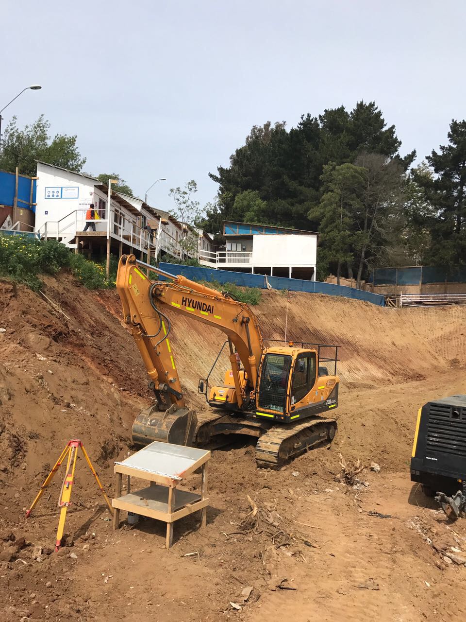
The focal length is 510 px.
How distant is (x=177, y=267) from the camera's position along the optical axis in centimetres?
2630

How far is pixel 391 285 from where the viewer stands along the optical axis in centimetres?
4647

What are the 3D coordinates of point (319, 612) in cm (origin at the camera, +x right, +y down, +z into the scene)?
(102, 355, 599)

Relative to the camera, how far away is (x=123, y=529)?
7551 millimetres

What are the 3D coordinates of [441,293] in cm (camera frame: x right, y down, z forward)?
(1824, -151, 4444)

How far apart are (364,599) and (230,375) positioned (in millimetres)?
7150

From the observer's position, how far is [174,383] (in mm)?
9992

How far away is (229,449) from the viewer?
517 inches

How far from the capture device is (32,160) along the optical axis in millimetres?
44062

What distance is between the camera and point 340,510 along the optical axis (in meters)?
9.41

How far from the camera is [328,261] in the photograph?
147ft

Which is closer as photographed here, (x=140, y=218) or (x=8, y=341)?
(x=8, y=341)

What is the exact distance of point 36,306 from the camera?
1436 centimetres

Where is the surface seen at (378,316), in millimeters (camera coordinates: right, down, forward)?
(10382, 399, 36281)

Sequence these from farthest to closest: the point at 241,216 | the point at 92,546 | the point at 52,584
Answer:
the point at 241,216 > the point at 92,546 > the point at 52,584

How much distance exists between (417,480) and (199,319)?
17.9 ft

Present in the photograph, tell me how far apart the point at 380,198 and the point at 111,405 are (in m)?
38.4

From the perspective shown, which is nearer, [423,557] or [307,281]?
[423,557]

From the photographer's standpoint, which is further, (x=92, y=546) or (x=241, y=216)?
(x=241, y=216)

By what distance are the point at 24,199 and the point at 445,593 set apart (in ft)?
79.9

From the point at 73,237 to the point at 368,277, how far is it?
32.6 meters

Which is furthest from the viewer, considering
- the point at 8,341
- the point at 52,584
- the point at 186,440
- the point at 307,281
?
the point at 307,281

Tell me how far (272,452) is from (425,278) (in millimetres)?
38427
